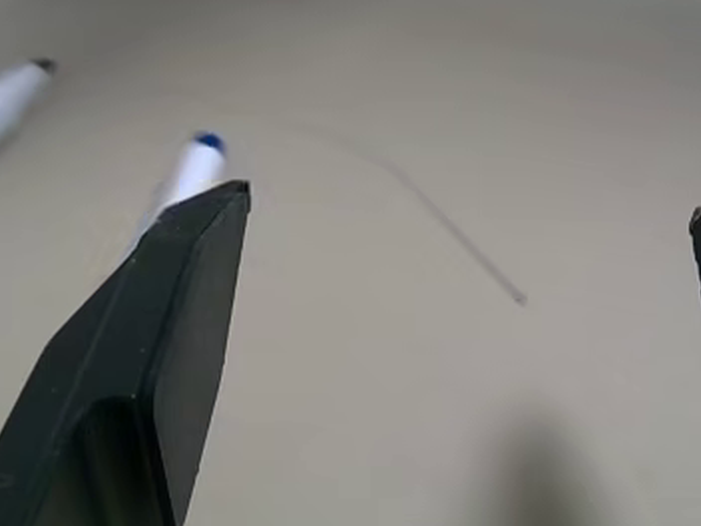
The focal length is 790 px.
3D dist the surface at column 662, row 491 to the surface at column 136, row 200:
13.4 centimetres
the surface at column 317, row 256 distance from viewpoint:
18.2 centimetres
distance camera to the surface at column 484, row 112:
20.9 centimetres
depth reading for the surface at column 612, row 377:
15.9 centimetres
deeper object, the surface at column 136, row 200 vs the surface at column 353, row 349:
the surface at column 136, row 200
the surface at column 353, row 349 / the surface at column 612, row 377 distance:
5.3 centimetres
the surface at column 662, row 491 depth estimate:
14.4 centimetres
